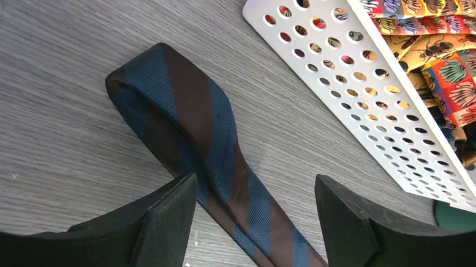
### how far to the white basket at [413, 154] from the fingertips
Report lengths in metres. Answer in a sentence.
The separation between the fingertips and the white basket at [413, 154] measures 0.146 metres.

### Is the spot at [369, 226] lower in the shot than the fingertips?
Yes.

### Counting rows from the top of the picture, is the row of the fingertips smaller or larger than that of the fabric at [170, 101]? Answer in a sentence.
The row number is larger for the fingertips.

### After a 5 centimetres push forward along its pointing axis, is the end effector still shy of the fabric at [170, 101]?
No.

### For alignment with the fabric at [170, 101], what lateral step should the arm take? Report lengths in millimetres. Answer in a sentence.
To line the gripper up with the fabric at [170, 101], it needs to move 42 millimetres left.

